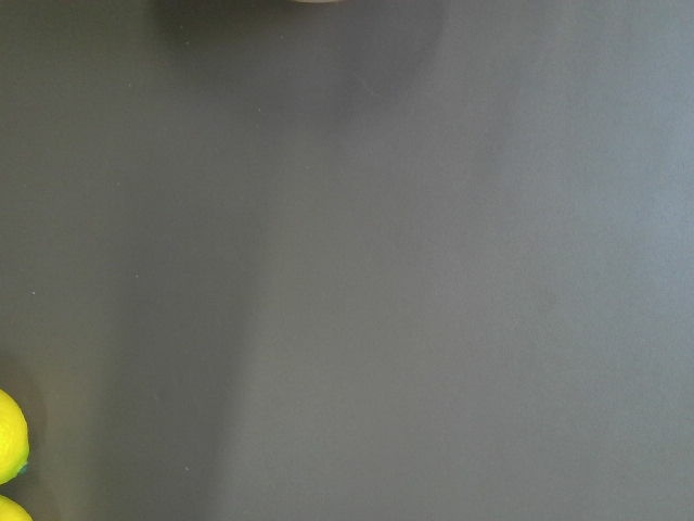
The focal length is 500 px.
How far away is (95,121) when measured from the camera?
0.345 metres

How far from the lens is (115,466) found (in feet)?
1.157

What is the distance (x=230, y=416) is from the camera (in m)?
0.355

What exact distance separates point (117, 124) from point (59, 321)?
0.468 ft

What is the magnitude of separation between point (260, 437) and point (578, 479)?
0.234 m

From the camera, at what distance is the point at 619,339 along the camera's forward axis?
366mm

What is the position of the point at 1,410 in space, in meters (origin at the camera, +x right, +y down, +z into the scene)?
(-0.223, 0.098, 0.320)

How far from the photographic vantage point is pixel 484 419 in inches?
14.30

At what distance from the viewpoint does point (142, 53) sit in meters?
0.345

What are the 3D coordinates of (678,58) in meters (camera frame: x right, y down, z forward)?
(0.240, -0.146, 0.363)

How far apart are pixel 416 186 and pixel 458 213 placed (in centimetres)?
3.5

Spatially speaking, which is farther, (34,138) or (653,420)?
(653,420)

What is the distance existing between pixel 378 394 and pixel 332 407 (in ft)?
0.113

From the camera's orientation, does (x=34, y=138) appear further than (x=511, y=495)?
No

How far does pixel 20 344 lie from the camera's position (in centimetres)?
34.7

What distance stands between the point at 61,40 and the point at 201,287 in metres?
0.194

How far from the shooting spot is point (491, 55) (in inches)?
14.03

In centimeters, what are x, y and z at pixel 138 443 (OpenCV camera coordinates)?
(-14.8, 13.0, 35.3)

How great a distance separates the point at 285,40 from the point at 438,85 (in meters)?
0.112

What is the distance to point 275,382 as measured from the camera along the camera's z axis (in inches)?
14.01
